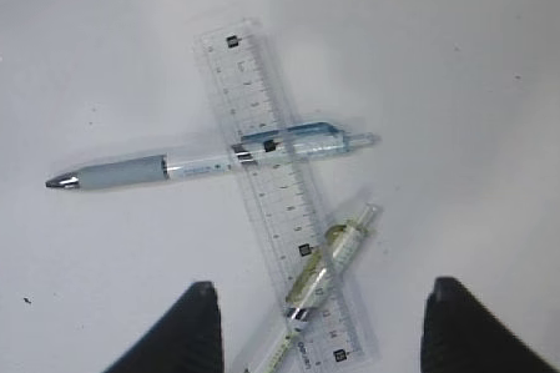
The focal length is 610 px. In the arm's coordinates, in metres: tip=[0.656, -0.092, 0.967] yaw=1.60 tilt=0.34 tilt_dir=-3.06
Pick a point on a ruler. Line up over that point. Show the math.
Ruler: pixel (280, 186)
Spot straight below the gripper: (318, 189)
Offset right in the picture ≈ -0.018 m
Offset up in the picture ≈ 0.002 m
Picture right, in the arm's axes = (cos(yaw), sin(yaw)) = (cos(1.60), sin(1.60)) = (-0.029, 1.000)
Picture up, in the arm's axes = (-sin(yaw), cos(yaw)) = (-1.000, -0.029)
Move = offset right × picture right + offset up × picture up = -0.018 × (-0.029, 1.000) + 0.002 × (-1.000, -0.029) = (-0.001, -0.018) m
Goal = tip + move = (0.656, -0.092) + (-0.001, -0.018) = (0.655, -0.110) m
Distance to move = √((-0.001)² + (-0.018)²) = 0.018 m
Lined up before moving (within 0.02 m)? 0.018 < 0.02, so yes
